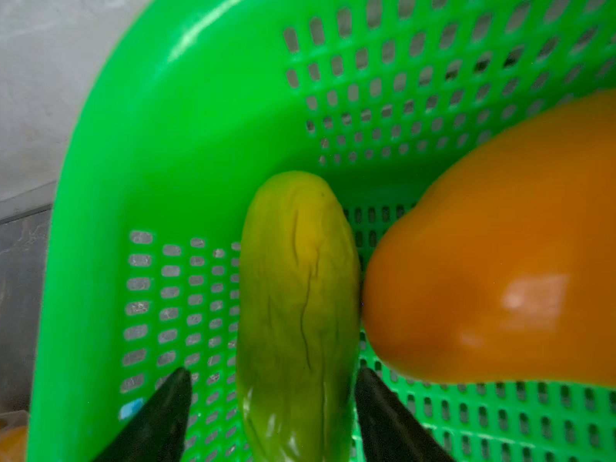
distance camera to the green-yellow mango near (301,299): 8.4 cm
range to the basket near (101,200): 7.0 cm
the spot at (380,166) observed depth: 12.2 cm
